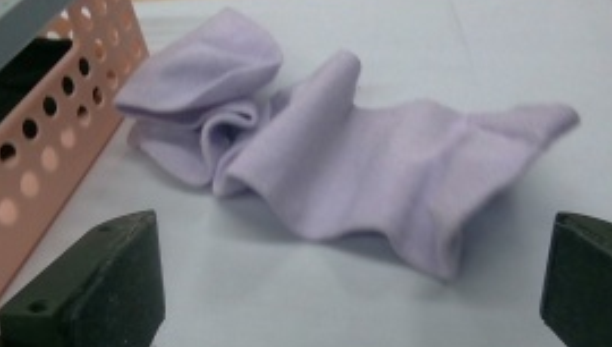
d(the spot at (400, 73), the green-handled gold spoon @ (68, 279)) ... no green-handled gold spoon in this image
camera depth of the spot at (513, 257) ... 16.4 cm
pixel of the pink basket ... (5, 134)
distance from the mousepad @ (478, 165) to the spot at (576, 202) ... not in view
